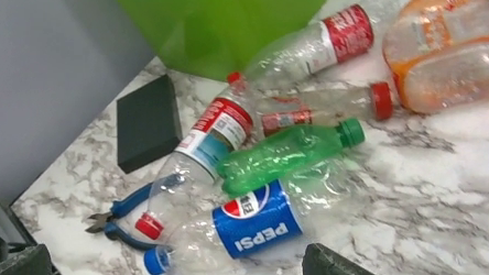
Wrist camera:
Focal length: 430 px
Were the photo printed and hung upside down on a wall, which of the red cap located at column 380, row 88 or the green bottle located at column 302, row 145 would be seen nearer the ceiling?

The green bottle

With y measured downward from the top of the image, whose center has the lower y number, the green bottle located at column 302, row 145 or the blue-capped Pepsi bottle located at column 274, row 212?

The green bottle

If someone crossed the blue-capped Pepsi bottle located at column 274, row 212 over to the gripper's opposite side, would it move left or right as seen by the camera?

Left

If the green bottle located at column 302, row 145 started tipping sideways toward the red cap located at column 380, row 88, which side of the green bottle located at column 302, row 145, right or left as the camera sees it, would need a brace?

Right

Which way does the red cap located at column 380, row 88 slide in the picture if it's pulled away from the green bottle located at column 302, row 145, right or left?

Right

